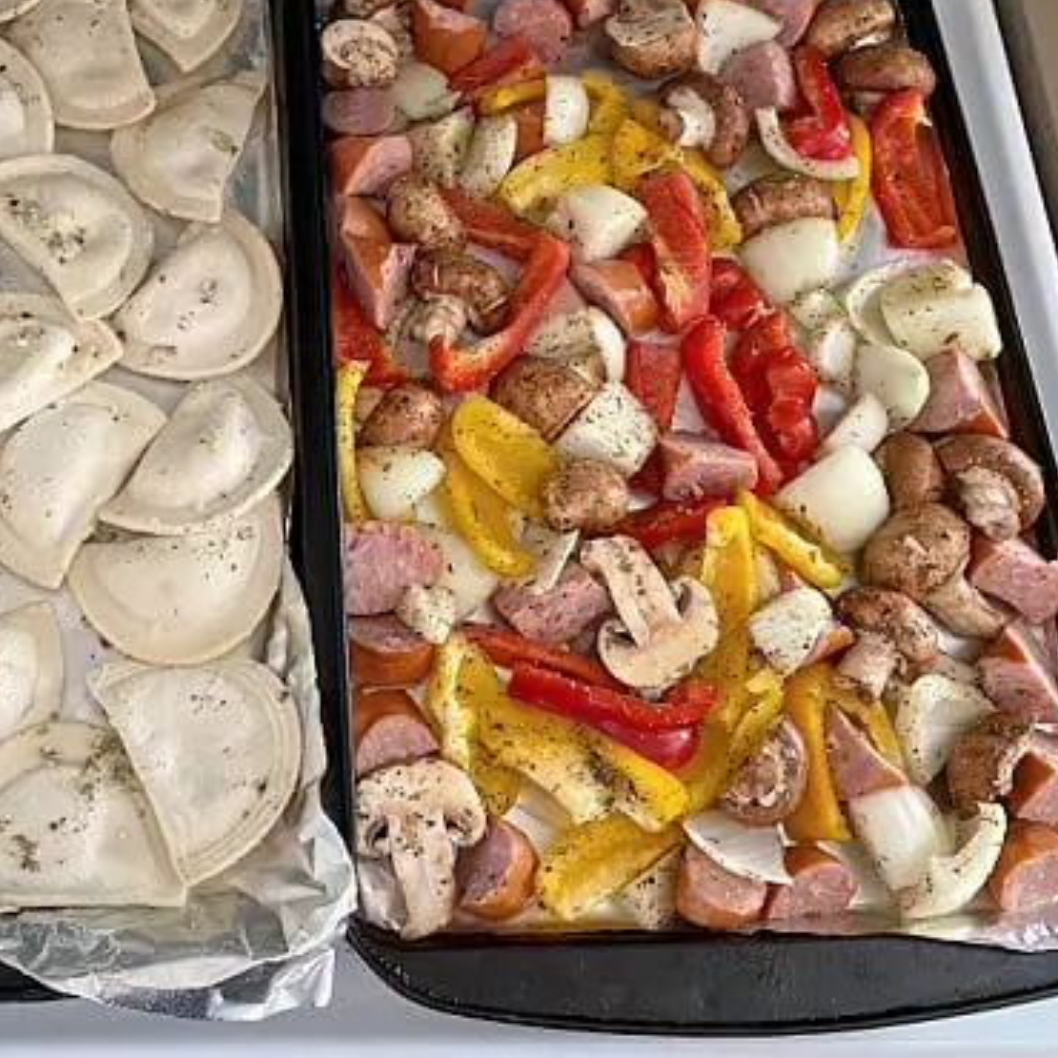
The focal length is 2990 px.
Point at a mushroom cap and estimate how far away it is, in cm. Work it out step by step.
Location: (418, 804)
Edge pixels: (358, 810), (481, 799)
Size in pixels = √((481 - 358)² + (810 - 799)²) = 123 px
True size ≈ 4.6 cm
Distance = focal length × true size / size in pixels = 2990 × 4.6 / 123 = 111.8 cm
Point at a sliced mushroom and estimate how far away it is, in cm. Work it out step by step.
Location: (418, 833)
Edge pixels: (413, 762), (427, 933)
Size in pixels = √((427 - 413)² + (933 - 762)²) = 172 px
True size ≈ 6.4 cm
Distance = focal length × true size / size in pixels = 2990 × 6.4 / 172 = 111.3 cm
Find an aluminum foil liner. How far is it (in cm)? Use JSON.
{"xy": [64, 953], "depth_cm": 104.9}
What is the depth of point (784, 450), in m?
1.231
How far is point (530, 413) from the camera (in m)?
1.212
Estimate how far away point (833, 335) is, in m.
1.261
